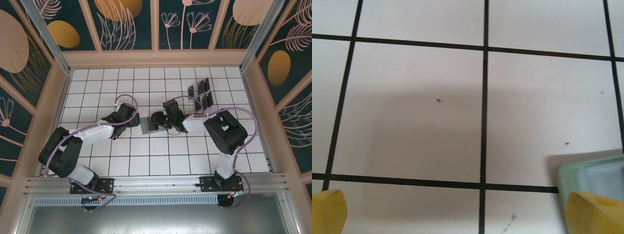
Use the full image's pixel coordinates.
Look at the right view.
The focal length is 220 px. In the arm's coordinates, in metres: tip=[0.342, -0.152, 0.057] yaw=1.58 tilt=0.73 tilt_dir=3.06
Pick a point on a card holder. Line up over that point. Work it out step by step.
Card holder: at (607, 173)
Going straight down, the gripper lands at: (449, 195)
Gap right in the image ~ 0.106 m
Gap up in the image ~ 0.013 m
Image right, in the arm's axes = (cos(yaw), sin(yaw)) = (cos(1.58), sin(1.58)) = (-0.009, 1.000)
Image up, in the arm's axes = (-sin(yaw), cos(yaw)) = (-1.000, -0.009)
Move = gap right * image right + gap up * image up = 0.106 * (-0.009, 1.000) + 0.013 * (-1.000, -0.009) = (-0.014, 0.106) m
Target = tip + move = (0.342, -0.152) + (-0.014, 0.106) = (0.328, -0.046) m
Length of the move = sqrt((-0.014)**2 + 0.106**2) = 0.107 m
Lined up already (within 0.02 m)? 0.107 >= 0.02, so no
